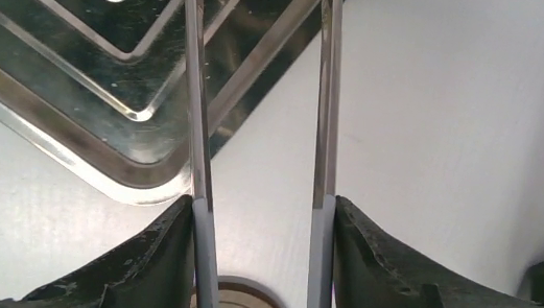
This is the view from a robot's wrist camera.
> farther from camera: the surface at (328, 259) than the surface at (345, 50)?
No
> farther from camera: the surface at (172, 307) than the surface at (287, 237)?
No
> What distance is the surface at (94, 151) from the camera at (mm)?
251mm
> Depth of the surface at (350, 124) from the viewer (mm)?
250mm
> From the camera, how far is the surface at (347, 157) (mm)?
256mm
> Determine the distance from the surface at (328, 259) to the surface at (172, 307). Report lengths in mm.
50mm
